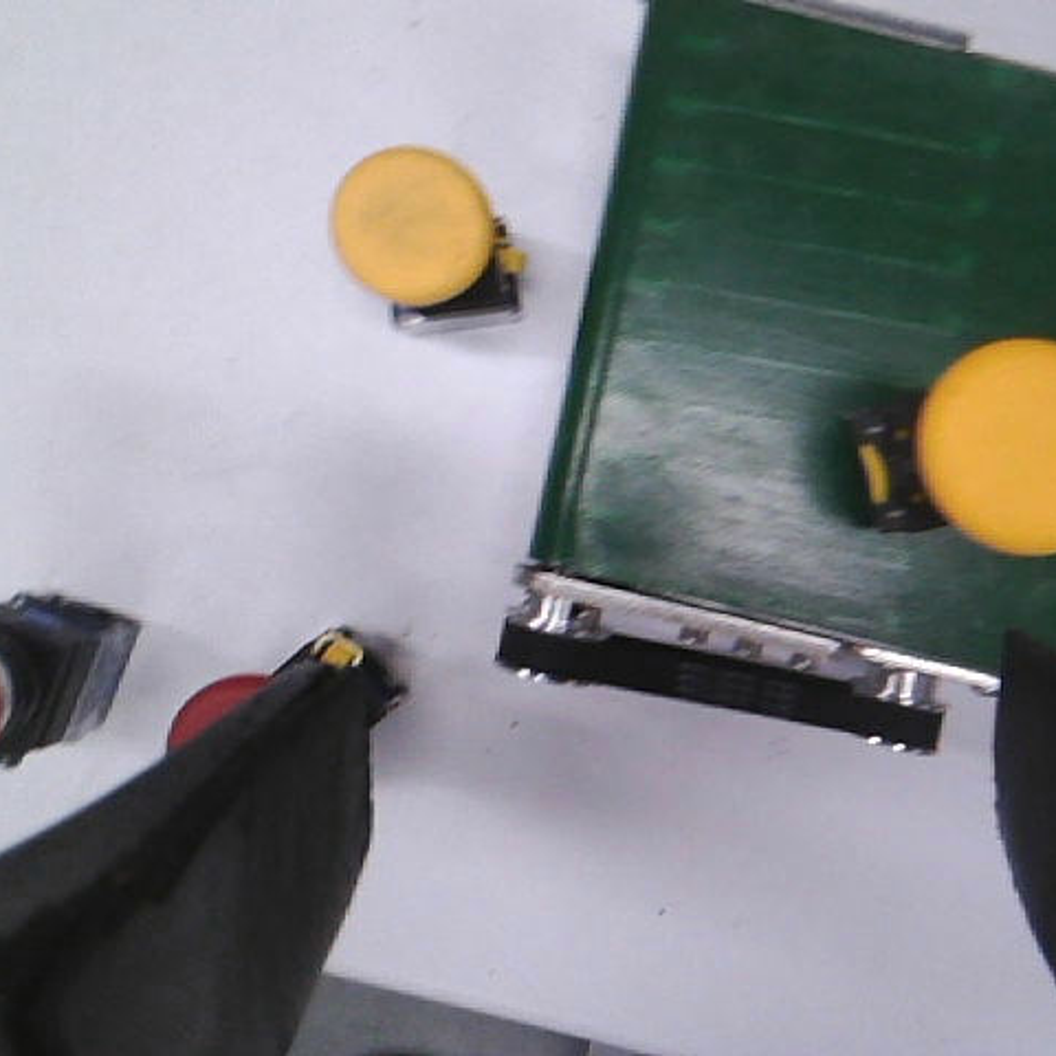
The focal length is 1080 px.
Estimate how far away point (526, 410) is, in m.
0.332
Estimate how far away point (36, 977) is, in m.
0.060
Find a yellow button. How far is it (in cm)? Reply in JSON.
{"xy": [1028, 434], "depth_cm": 20.2}
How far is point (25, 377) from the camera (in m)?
0.326
